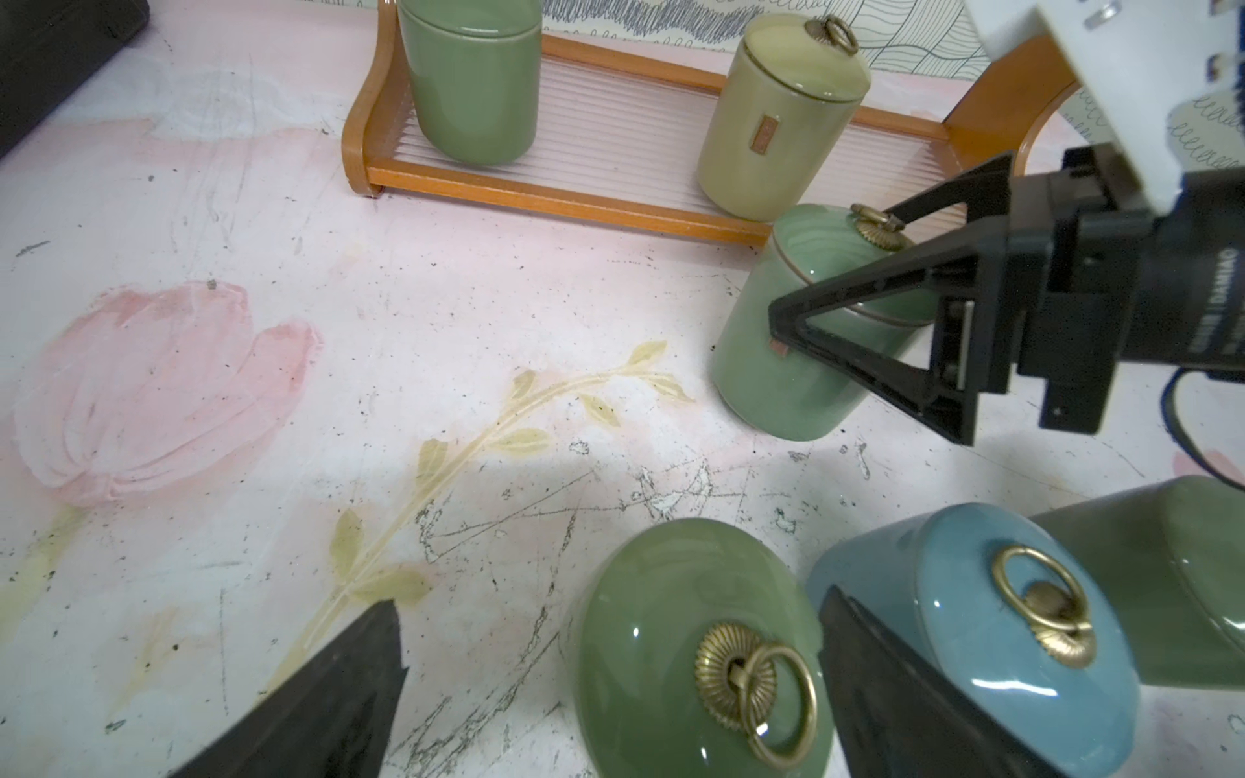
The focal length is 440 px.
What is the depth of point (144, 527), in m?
0.173
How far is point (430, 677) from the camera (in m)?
0.168
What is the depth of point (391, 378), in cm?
22.1
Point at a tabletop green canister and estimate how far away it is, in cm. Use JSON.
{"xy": [694, 630], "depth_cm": 11.4}
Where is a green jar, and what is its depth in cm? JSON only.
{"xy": [473, 41], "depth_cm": 21.7}
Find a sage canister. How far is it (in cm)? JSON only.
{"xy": [797, 79], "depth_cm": 23.3}
